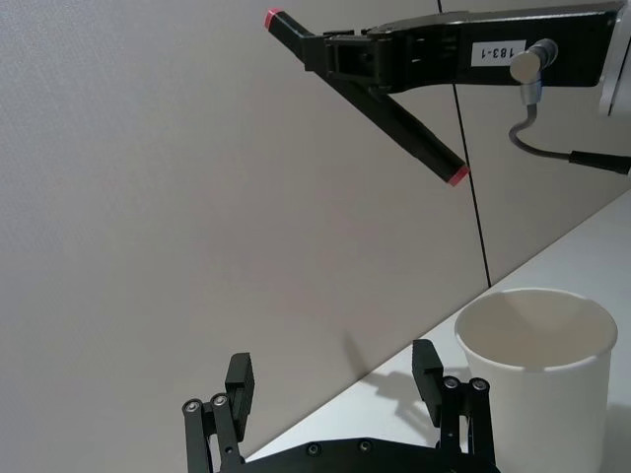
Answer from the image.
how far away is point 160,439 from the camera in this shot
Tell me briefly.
12.6 inches or so.
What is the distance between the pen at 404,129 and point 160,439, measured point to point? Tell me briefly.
About 12.2 inches apart.
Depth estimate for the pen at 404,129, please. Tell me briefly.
The depth is 7.6 inches.
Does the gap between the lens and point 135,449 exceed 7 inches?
yep
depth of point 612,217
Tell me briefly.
Close to 23.3 inches.
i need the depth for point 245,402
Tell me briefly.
6.1 inches from the camera.
